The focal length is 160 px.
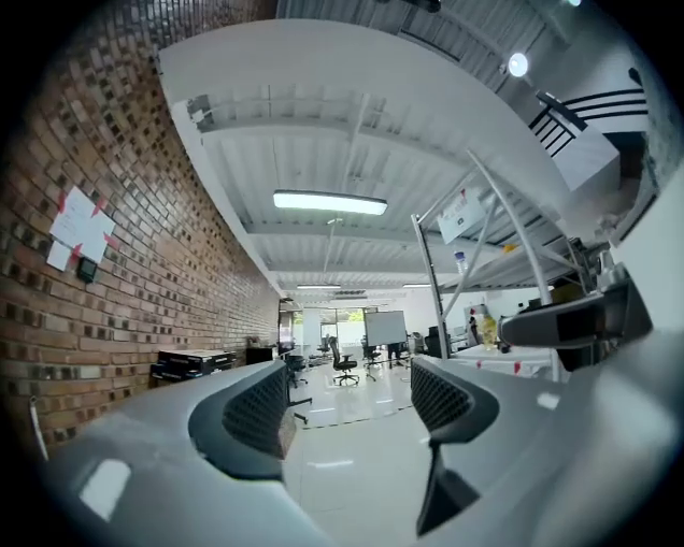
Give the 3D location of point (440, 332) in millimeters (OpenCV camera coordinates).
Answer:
(568, 340, 818)

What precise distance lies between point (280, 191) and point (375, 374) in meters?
4.401

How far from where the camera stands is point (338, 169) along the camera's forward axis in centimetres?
158.6

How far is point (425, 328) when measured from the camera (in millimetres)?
3965

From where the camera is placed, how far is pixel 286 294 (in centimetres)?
453.9

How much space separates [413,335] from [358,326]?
164.3 cm

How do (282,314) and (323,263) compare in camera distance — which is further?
(323,263)

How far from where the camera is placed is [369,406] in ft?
7.036

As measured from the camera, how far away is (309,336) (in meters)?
3.786

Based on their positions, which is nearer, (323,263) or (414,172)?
(414,172)

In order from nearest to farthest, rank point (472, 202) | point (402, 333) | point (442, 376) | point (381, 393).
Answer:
point (442, 376) → point (472, 202) → point (381, 393) → point (402, 333)

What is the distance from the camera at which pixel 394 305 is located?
14.689ft

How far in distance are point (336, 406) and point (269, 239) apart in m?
3.091

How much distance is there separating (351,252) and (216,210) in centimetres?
245.4

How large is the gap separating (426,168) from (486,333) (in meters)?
1.738

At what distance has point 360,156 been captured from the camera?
1.437 m

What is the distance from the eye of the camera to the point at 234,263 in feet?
6.148

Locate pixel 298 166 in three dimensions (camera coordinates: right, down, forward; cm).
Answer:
(-46.1, -113.4, 151.9)

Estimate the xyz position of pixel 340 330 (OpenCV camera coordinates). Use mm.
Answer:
(-44, 1435, 3945)

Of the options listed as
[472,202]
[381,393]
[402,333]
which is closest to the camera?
[472,202]

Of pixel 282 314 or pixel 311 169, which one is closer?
pixel 311 169

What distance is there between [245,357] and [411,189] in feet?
10.479

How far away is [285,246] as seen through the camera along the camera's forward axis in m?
3.040
